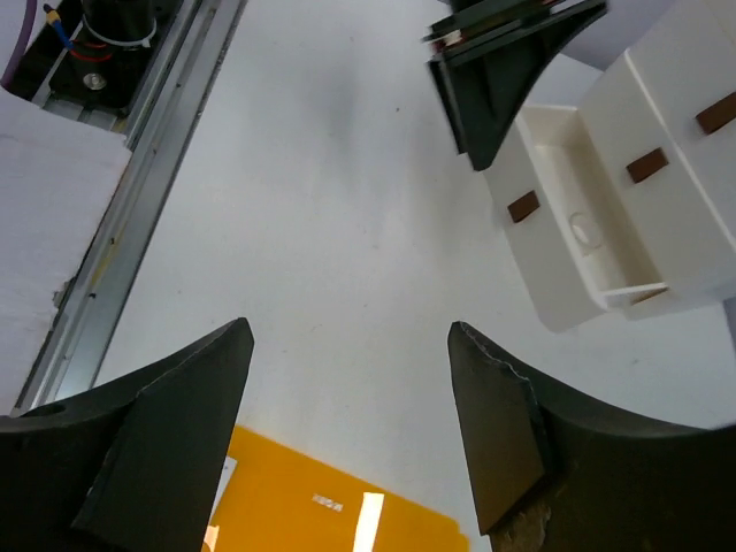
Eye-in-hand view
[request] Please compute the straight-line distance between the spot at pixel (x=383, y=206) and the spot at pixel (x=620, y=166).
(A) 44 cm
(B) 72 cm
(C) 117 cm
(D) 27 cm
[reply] (D) 27 cm
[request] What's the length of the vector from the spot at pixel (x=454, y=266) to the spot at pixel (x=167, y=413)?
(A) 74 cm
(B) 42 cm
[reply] (B) 42 cm
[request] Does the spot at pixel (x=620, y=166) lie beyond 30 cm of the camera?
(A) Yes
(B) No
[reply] (A) Yes
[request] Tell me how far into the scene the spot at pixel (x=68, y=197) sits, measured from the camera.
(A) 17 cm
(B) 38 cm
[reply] (B) 38 cm
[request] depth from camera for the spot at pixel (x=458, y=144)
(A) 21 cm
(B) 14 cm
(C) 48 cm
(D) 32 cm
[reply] (D) 32 cm
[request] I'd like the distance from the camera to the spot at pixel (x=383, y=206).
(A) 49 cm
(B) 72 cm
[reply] (A) 49 cm
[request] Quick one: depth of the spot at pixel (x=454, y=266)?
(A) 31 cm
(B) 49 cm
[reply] (B) 49 cm
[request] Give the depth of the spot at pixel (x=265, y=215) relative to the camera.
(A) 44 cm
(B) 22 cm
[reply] (A) 44 cm
